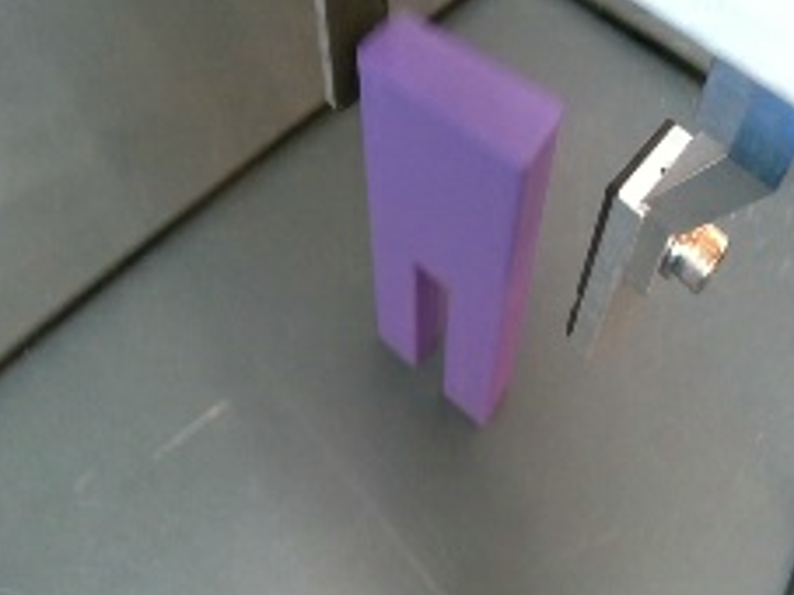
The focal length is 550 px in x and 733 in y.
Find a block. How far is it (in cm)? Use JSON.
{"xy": [459, 148], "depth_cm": 13.8}
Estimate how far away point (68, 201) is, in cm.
21.8
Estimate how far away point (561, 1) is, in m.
0.337
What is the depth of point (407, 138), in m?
0.149
